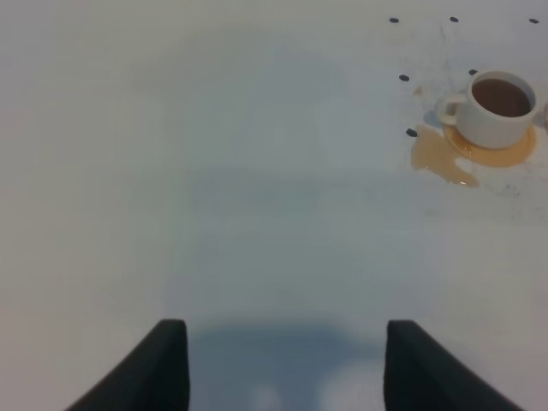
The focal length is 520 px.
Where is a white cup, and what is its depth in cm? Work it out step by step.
Pixel: (490, 130)
Edge pixels: (467, 139), (512, 74)
Apparent size = √((512 − 467)² + (139 − 74)²) = 79 px
Physical size ≈ 5.9 cm
Depth = focal length × physical size / apparent size = 520 × 5.9 / 79 = 38.8 cm
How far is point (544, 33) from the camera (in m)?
0.476
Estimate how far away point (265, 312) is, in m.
0.314
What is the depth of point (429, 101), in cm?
42.3
